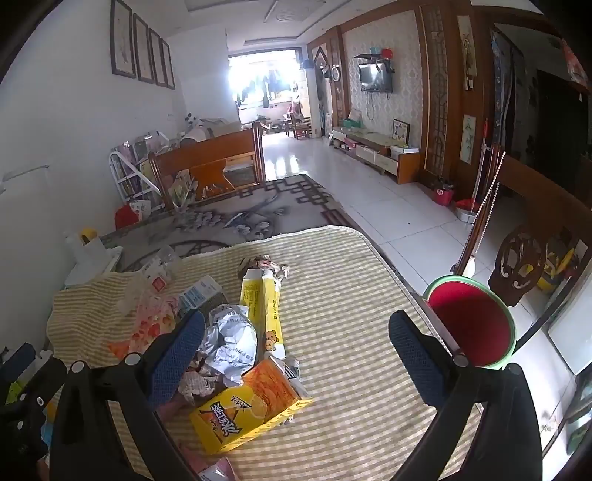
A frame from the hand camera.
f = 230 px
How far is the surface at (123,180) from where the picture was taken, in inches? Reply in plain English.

The depth of the surface at (123,180) is 34.9 inches.

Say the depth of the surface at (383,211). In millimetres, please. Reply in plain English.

Along the camera's viewing axis, the surface at (383,211) is 1956 millimetres out.

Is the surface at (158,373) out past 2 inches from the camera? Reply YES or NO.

YES

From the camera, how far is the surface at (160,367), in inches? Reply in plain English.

The camera sees the surface at (160,367) at a depth of 2.6 inches.

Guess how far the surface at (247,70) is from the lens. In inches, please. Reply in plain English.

The camera sees the surface at (247,70) at a depth of 152.6 inches.

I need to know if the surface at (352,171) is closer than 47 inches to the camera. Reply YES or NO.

NO

